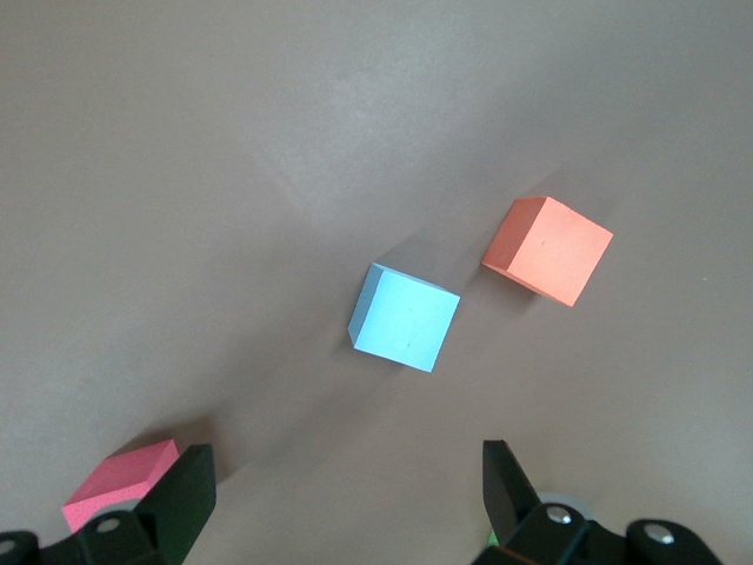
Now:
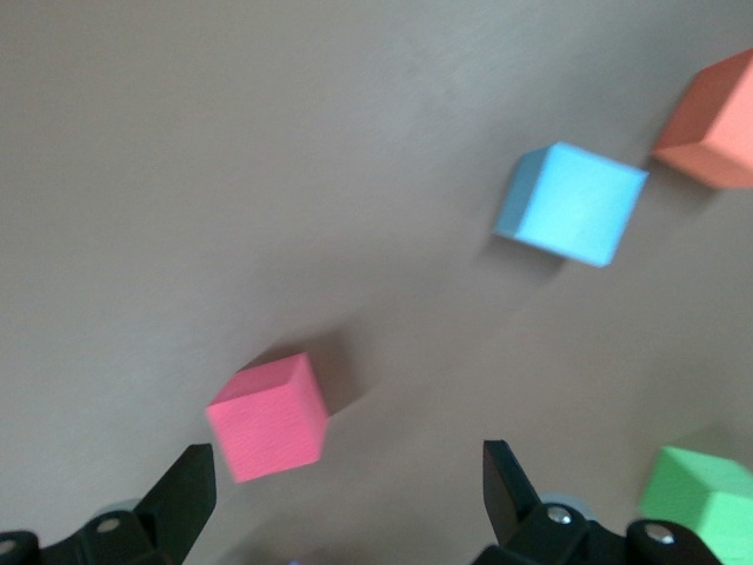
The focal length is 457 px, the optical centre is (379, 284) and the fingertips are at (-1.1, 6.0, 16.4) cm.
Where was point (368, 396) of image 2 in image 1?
[240, 473]
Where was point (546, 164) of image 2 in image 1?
[380, 286]
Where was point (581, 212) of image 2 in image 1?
[408, 328]
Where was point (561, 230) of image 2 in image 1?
[392, 342]
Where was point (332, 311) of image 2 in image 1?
[200, 399]
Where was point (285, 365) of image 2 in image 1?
[151, 454]
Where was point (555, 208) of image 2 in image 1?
[387, 325]
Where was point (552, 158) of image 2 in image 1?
[384, 281]
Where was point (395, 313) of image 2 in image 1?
[261, 401]
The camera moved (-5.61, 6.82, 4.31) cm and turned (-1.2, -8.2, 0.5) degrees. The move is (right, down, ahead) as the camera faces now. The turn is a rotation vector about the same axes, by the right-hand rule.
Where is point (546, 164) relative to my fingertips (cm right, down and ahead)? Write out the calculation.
Same point in image 1: (380, 286)
Lens distortion: small
Without the rotation = (380, 286) rotated by (1.2, 8.2, -0.5) degrees = (446, 276)
Shift in y = 276 - 164 = 112 px
Pixels from centre = 276 - 284 = -8 px
Depth = (focal length × move down - pixels from centre × move ahead) / shift = (457 × 6.82 - (-8) × 4.31) / 112 = (3116.74 - (-34.48)) / 112 = 3151.22 / 112 = 28.1 cm
Right of the camera ≈ 10.4 cm
Down from the camera ≈ -7.5 cm
Offset = (right, down, depth) - fingertips = (10.4, -7.5, 28.1) - (-1.1, 6.0, 16.4) = (11.5, -13.5, 11.7) cm
Would closing now pinch that exact spot? no
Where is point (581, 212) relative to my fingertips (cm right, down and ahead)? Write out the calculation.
Same point in image 1: (408, 328)
Lens distortion: small
Without the rotation = (408, 328) rotated by (1.2, 8.2, -0.5) degrees = (475, 319)
Shift in y = 319 - 212 = 107 px
Pixels from centre = 319 - 284 = 35 px
Depth = (focal length × move down - pixels from centre × move ahead) / shift = (457 × 6.82 - 35 × 4.31) / 107 = (3116.74 - 150.85) / 107 = 2965.89 / 107 = 27.7 cm
Right of the camera = (x - centre x) × depth / focal length = (581 - 379) × 27.7 / 457 = 12.2 cm
Down from the camera = (y - centre y) × depth / focal length = (212 - 284) × 27.7 / 457 = -4.4 cm
Offset = (right, down, depth) - fingertips = (12.2, -4.4, 27.7) - (-1.1, 6.0, 16.4) = (13.3, -10.4, 11.3) cm
Would closing now pinch that exact spot? no
